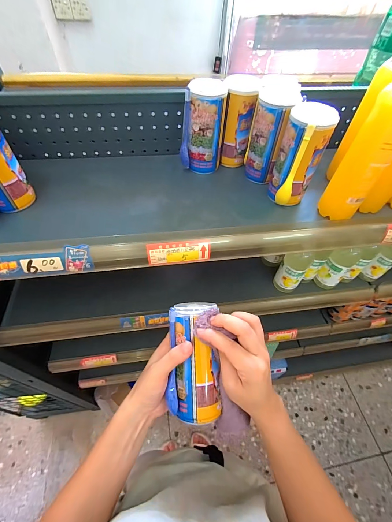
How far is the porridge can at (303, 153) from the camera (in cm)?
39.8
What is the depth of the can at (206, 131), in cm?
45.2
